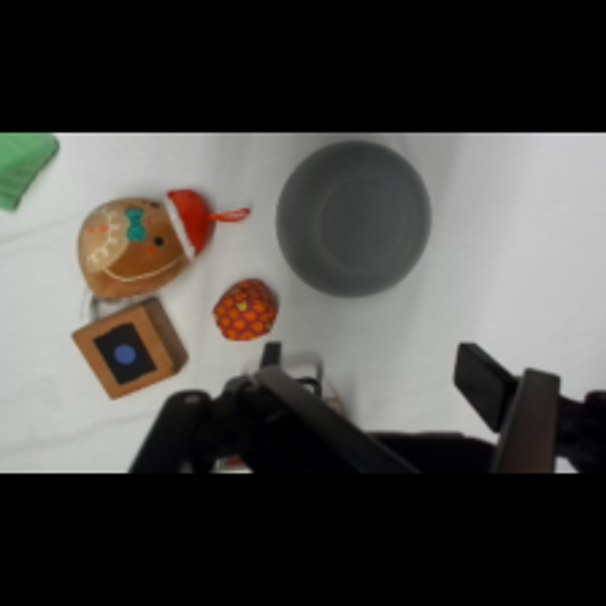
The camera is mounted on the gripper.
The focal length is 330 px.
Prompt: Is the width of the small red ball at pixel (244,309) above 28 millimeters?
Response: Yes.

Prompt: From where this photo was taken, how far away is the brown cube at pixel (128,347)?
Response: 36.2 centimeters.

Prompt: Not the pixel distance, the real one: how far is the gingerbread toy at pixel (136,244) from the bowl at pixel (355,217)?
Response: 20.7 centimeters.

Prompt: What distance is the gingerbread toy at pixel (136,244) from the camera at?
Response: 29.9 centimeters.

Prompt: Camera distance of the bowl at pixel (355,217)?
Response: 32.0 centimeters.

